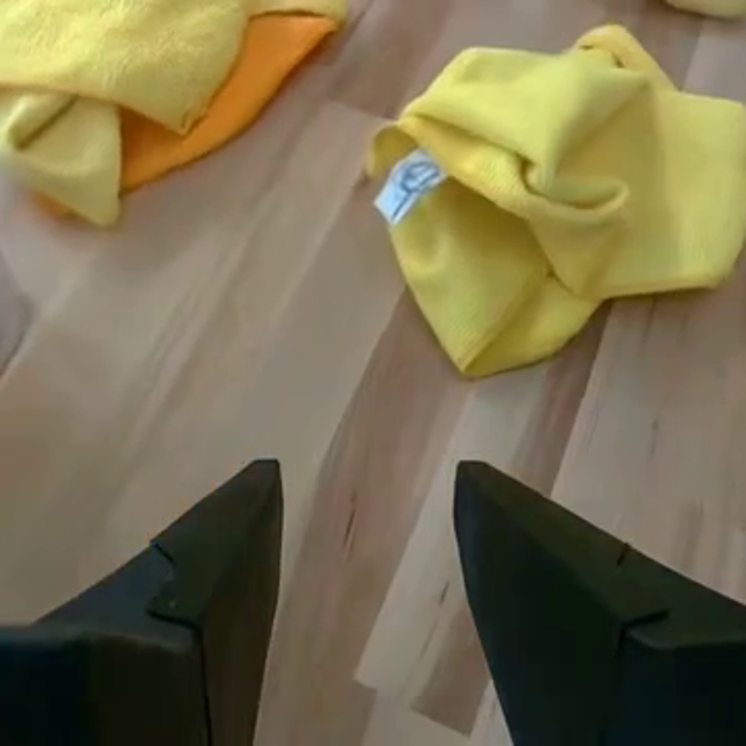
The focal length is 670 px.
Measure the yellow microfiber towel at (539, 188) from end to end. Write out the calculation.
Real span ~ 17.3 cm
Edges: (395, 250), (741, 103)
Apparent span = sqrt((741 - 395)**2 + (250 - 103)**2) = 376 px
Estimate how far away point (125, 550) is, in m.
0.256
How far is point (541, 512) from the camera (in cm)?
8.4
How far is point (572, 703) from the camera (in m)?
0.069
